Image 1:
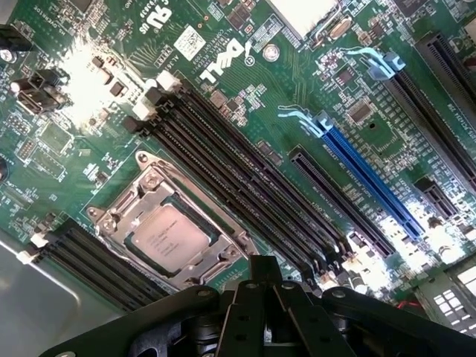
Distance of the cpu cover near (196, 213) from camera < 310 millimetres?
yes
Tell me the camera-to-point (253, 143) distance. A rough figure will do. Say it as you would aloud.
one hundred sixty-five millimetres
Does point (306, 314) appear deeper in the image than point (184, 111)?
no
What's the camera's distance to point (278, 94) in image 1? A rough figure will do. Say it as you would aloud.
one hundred fifty-four millimetres
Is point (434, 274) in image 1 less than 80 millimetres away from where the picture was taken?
no
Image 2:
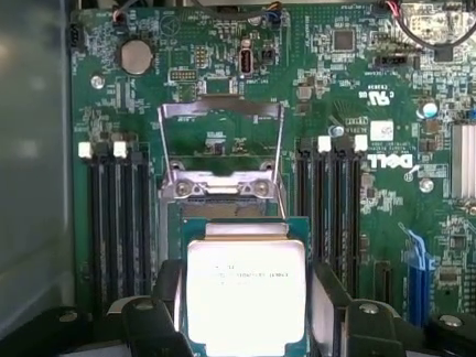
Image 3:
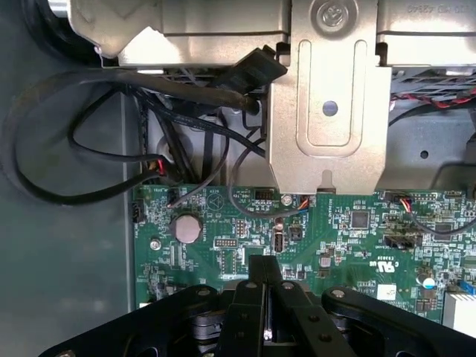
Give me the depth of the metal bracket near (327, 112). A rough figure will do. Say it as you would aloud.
one hundred eighteen millimetres
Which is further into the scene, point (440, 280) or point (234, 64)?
point (440, 280)
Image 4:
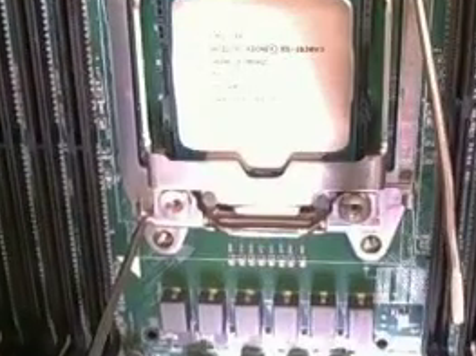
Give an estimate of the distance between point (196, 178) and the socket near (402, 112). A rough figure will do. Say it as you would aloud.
fifty-four millimetres
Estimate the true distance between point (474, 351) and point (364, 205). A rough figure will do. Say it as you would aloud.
fifty-four millimetres
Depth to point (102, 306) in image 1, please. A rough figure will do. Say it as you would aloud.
two hundred twenty-four millimetres
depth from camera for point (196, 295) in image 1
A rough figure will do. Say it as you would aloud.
one hundred one millimetres
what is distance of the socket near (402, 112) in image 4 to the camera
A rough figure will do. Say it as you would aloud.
one hundred seventy-three millimetres
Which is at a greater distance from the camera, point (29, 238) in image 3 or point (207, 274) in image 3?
point (207, 274) in image 3
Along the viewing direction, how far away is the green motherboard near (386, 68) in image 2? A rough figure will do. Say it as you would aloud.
two hundred fifty-three millimetres
